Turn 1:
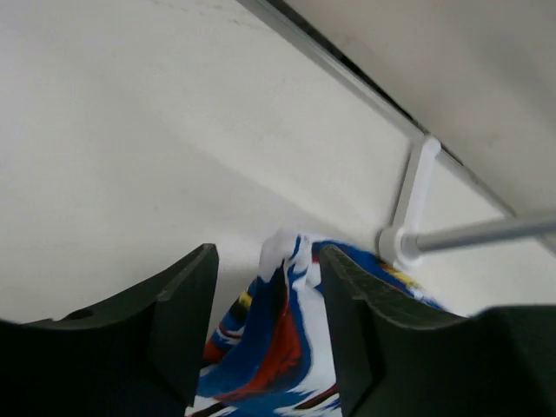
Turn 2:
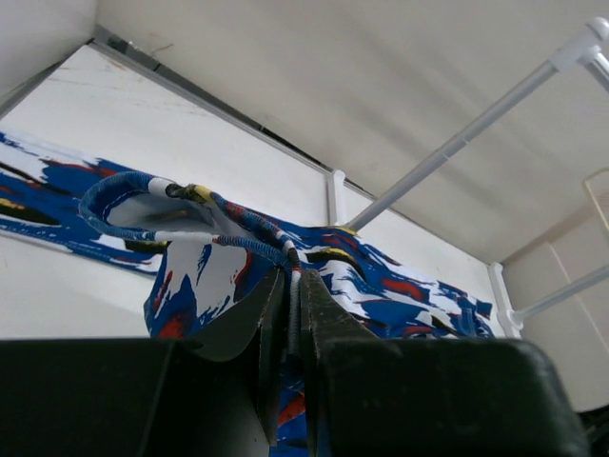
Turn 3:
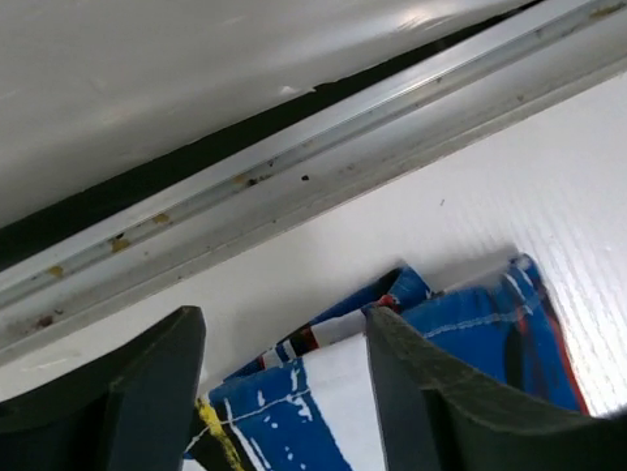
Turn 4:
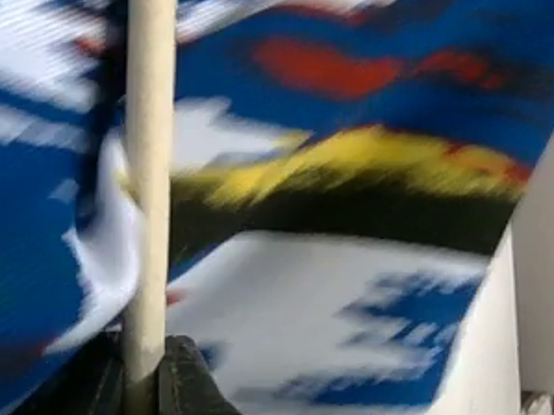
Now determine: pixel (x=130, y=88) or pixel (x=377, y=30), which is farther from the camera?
pixel (x=377, y=30)
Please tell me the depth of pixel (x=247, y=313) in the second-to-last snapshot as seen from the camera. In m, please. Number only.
0.225
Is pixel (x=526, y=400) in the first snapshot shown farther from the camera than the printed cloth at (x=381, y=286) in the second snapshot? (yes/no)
no
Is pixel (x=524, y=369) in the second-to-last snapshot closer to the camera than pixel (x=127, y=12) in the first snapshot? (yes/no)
yes
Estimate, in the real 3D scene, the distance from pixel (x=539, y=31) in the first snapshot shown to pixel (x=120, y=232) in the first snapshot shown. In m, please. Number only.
0.501
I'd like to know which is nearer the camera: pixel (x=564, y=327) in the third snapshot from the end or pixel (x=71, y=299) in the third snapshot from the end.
pixel (x=71, y=299) in the third snapshot from the end
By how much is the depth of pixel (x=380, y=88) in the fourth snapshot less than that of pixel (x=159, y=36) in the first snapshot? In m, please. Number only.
0.230
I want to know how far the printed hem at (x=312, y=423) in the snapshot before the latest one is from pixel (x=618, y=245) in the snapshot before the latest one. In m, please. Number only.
0.144
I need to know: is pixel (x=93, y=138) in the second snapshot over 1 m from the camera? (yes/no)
no
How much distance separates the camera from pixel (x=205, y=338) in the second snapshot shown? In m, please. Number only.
0.078
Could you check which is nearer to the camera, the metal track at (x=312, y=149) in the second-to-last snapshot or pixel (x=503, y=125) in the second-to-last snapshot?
pixel (x=503, y=125) in the second-to-last snapshot
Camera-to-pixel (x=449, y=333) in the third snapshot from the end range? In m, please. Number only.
0.706
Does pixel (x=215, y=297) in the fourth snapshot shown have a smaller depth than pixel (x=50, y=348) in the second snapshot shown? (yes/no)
no
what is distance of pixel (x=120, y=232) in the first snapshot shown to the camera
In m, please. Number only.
0.312
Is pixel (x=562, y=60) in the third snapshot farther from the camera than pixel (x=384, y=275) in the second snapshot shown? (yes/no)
no
